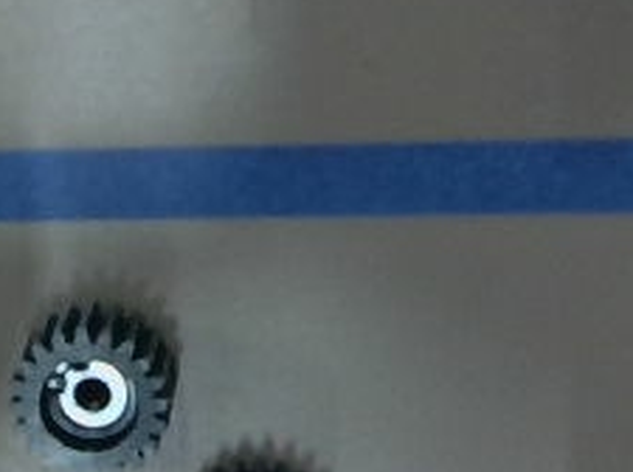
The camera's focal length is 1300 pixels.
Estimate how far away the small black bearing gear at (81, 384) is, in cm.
17.5
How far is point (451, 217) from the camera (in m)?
0.172
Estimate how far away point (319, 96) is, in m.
0.170
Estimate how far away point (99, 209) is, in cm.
17.6
